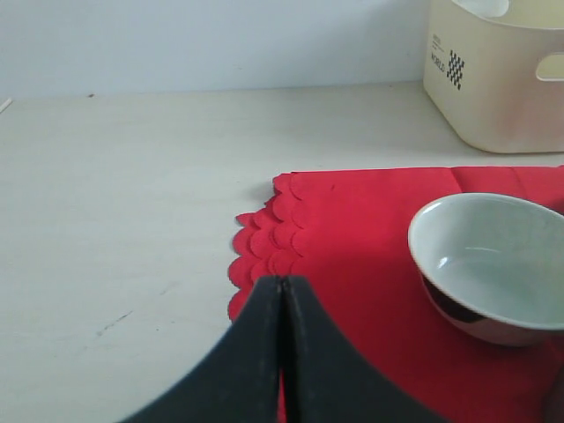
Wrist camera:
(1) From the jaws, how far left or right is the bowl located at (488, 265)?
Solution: 15.4 centimeters right.
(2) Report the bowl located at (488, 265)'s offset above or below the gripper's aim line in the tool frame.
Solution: 9.5 centimeters down.
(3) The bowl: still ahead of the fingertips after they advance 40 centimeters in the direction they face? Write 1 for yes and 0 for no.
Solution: 0
